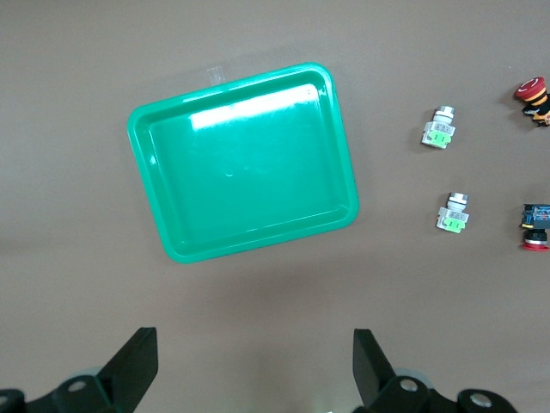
(1) What's the z-distance of the surface at [496, 67] from the camera? [inches] Return JSON.
Solution: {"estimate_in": 20.9}
(2) What's the spatial distance between the surface at [338, 214] and the surface at [508, 375]? [inches] Return JSON.
Solution: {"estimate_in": 18.1}
(3) What depth does the camera see the surface at [338, 214] at? [inches] Return JSON.
Solution: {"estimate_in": 21.7}
(4) How far is the surface at [245, 201] from the surface at [379, 158]? [inches] Return JSON.
Solution: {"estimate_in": 9.3}
(5) What is the distance between the camera and the surface at [351, 310]? [inches] Return JSON.
Solution: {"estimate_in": 23.6}
(6) What's the camera depth reading for the surface at [508, 375]? [inches] Return JSON.
Solution: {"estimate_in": 24.6}
(7) The surface at [238, 170] closer than 43 inches to the lens? Return JSON.
Solution: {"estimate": true}
